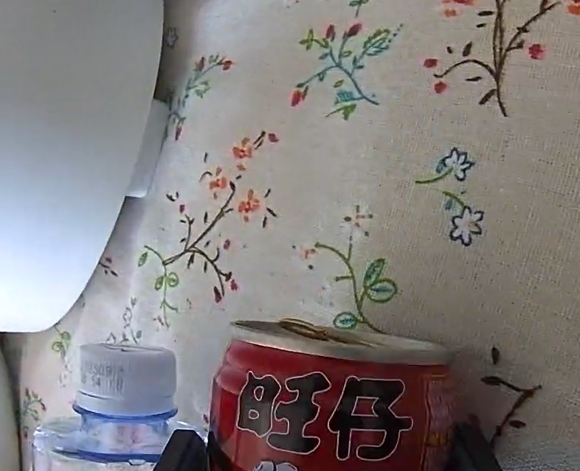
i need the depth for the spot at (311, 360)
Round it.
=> 3 inches
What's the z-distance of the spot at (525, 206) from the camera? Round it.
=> 4 inches
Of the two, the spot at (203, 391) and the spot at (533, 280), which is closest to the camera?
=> The spot at (533, 280)
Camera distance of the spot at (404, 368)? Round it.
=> 3 inches
